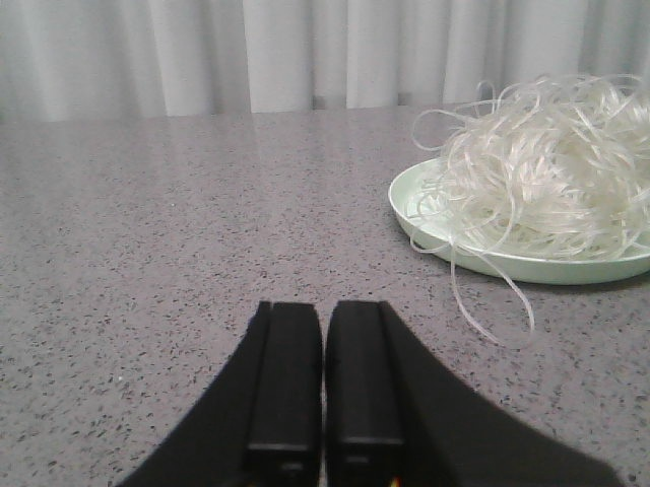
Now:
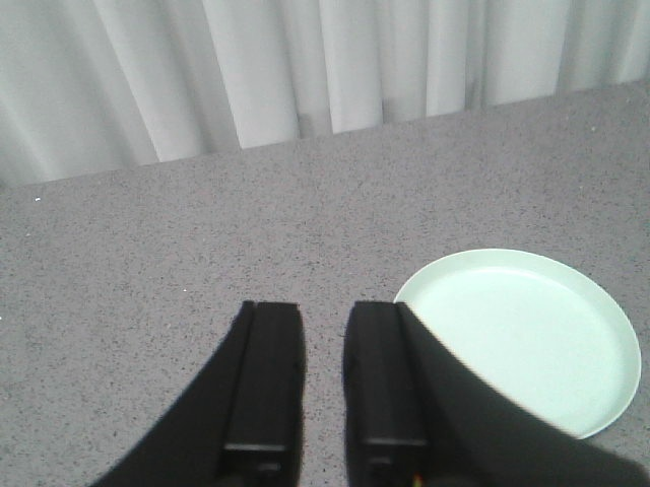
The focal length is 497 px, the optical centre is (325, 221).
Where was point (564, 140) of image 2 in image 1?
hidden
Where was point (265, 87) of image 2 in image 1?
[285, 52]
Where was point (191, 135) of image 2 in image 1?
[204, 97]
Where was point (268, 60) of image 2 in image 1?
[292, 23]
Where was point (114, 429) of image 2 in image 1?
[49, 259]
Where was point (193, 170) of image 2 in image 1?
[199, 124]
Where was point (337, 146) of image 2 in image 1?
[349, 117]
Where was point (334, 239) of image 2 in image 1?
[337, 161]
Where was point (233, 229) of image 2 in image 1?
[230, 153]
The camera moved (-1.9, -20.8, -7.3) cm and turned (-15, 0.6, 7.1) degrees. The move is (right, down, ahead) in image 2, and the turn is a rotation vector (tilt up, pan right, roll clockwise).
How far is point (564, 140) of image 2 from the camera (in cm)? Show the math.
Same point in image 1: hidden, so can't triangulate
Estimated depth ≈ 63.3 cm
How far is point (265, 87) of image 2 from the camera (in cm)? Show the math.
Same point in image 1: (285, 52)
Lens distortion: small
With the camera's turn undone = (285, 52) rotated by (15, -0.6, -7.1) degrees = (242, -103)
Disparity in y = -103 - 87 = -190 px
Pixels from centre = -103 - 221 = -324 px
Depth = (focal length * move down - pixels from centre * move ahead) / disparity = (497 * (-20.8) - (-324) * (-7.3)) / (-190) = (-10337.6 - 2365.2) / (-190) = -12702.8 / (-190) = 66.9 cm
